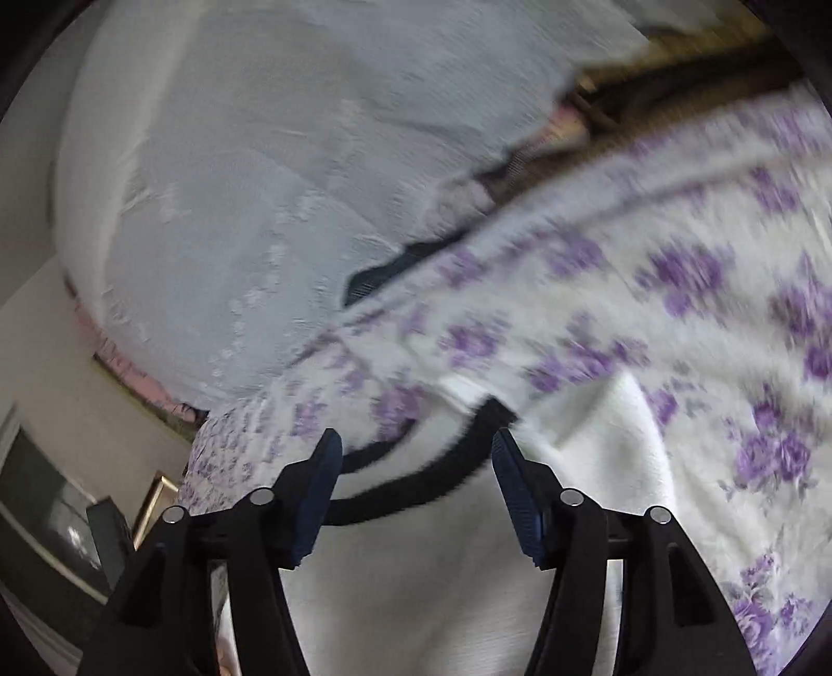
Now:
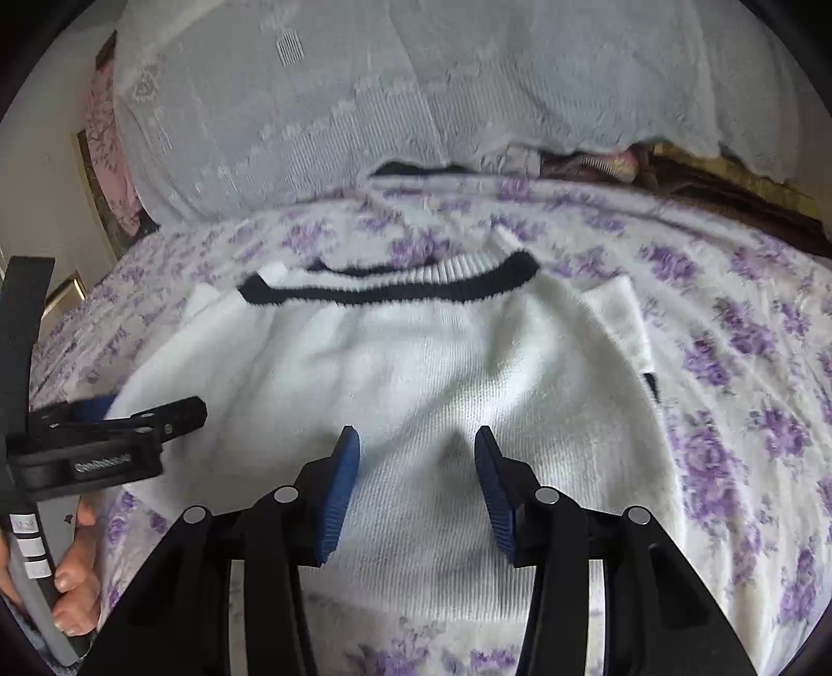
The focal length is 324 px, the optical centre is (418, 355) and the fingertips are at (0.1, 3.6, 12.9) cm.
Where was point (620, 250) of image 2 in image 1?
[611, 297]
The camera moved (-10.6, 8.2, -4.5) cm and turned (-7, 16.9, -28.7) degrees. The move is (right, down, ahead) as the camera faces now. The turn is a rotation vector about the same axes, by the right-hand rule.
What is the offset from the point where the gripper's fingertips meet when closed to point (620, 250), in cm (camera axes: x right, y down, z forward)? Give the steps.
Same point in image 1: (611, 297)
Lens distortion: too large to triangulate
Estimated depth ~ 22.8 cm
Right of the camera ~ 17.4 cm
Down from the camera ~ -9.0 cm
From the fingertips = (right, down, depth) - fingertips = (17.4, -9.0, 22.8) - (0.1, 3.6, 12.9) = (17.3, -12.6, 9.9) cm
Would closing now pinch that exact spot? no
